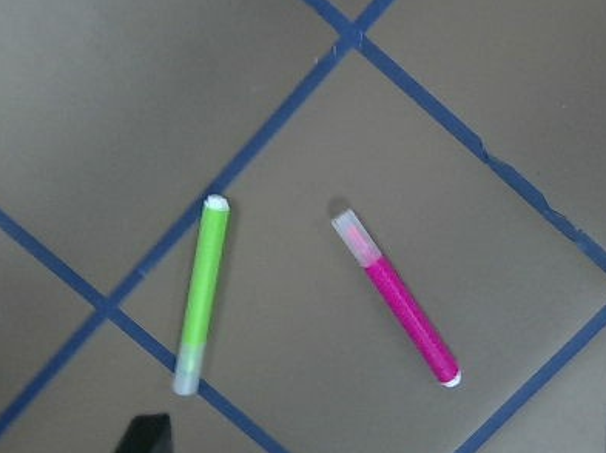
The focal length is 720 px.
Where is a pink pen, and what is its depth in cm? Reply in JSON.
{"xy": [424, 335], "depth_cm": 45.2}
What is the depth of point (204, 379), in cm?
47.4
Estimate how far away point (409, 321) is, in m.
0.452
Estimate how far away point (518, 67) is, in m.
0.436
